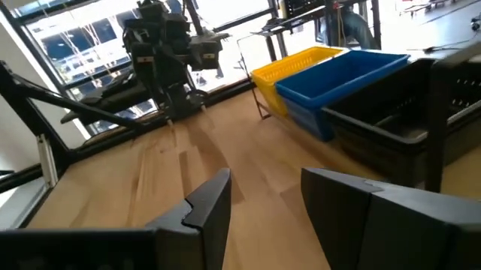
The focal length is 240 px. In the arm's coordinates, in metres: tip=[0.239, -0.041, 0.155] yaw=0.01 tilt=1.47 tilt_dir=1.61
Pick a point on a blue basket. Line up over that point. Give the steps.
Blue basket: pixel (321, 85)
Where the gripper would land: below the image
Offset right in the image ≈ 0.100 m
Offset up in the image ≈ 0.308 m
Image right, in the arm's axes = (cos(yaw), sin(yaw)) = (cos(0.01), sin(0.01)) = (1.000, 0.010)
Image up, in the arm's axes = (-sin(yaw), cos(yaw)) = (-0.010, 1.000)
Move = offset right * image right + offset up * image up = 0.100 * (1.000, 0.010) + 0.308 * (-0.010, 1.000) = (0.097, 0.309) m
Goal = tip + move = (0.239, -0.041) + (0.097, 0.309) = (0.336, 0.268) m
Length of the move = sqrt(0.097^2 + 0.309^2) = 0.324 m
Already lined up (within 0.02 m)? 0.324 >= 0.02, so no
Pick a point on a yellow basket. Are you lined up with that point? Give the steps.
Yellow basket: pixel (284, 67)
Where the gripper would land: below the image
Offset right in the image ≈ 0.059 m
Offset up in the image ≈ 0.417 m
Image right, in the arm's axes = (cos(yaw), sin(yaw)) = (cos(0.01), sin(0.01)) = (1.000, 0.010)
Image up, in the arm's axes = (-sin(yaw), cos(yaw)) = (-0.010, 1.000)
Move = offset right * image right + offset up * image up = 0.059 * (1.000, 0.010) + 0.417 * (-0.010, 1.000) = (0.055, 0.418) m
Goal = tip + move = (0.239, -0.041) + (0.055, 0.418) = (0.294, 0.377) m
Length of the move = sqrt(0.055^2 + 0.418^2) = 0.422 m
Lined up (within 0.02 m)? 0.422 >= 0.02, so no
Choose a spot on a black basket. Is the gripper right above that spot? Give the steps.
Black basket: pixel (378, 118)
Where the gripper would land: below the image
Offset right in the image ≈ 0.136 m
Offset up in the image ≈ 0.193 m
Image right, in the arm's axes = (cos(yaw), sin(yaw)) = (cos(0.01), sin(0.01)) = (1.000, 0.010)
Image up, in the arm's axes = (-sin(yaw), cos(yaw)) = (-0.010, 1.000)
Move = offset right * image right + offset up * image up = 0.136 * (1.000, 0.010) + 0.193 * (-0.010, 1.000) = (0.134, 0.194) m
Goal = tip + move = (0.239, -0.041) + (0.134, 0.194) = (0.373, 0.153) m
Length of the move = sqrt(0.134^2 + 0.194^2) = 0.236 m
Lined up (within 0.02 m)? 0.236 >= 0.02, so no
